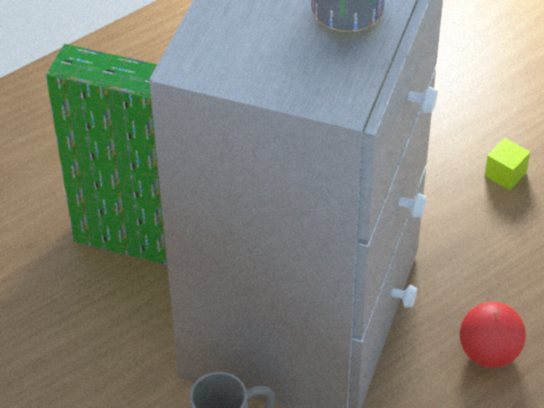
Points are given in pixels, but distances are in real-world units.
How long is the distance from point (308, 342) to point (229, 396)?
0.422 ft

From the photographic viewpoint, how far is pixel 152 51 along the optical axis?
2248mm

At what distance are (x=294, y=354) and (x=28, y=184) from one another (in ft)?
1.728

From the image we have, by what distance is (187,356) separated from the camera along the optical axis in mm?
1827

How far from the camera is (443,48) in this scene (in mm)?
2248

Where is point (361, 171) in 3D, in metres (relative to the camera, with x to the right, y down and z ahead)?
(0.088, -0.032, 1.489)

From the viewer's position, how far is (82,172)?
6.219 feet

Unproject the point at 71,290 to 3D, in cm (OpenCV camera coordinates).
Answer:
(-25.8, 11.1, 196.0)

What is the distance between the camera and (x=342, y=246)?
1.573 metres

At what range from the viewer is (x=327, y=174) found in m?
1.497

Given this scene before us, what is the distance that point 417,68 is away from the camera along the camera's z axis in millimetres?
1602

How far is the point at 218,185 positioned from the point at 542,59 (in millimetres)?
827

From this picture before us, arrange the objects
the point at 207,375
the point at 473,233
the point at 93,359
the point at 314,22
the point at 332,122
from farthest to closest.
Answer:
1. the point at 473,233
2. the point at 93,359
3. the point at 207,375
4. the point at 314,22
5. the point at 332,122

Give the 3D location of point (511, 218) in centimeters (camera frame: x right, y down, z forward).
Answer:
(32.0, 1.9, 203.3)

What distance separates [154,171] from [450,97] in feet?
1.745

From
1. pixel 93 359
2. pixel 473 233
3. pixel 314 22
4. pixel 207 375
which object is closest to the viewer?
pixel 314 22

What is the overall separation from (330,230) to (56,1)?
188.0 cm

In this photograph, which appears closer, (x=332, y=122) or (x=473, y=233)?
(x=332, y=122)

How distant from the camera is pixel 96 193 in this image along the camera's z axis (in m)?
1.918

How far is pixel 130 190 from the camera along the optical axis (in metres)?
1.892

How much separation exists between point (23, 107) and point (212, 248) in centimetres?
62.9

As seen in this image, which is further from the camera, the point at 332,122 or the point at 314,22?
the point at 314,22

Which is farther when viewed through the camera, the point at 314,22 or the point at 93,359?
the point at 93,359
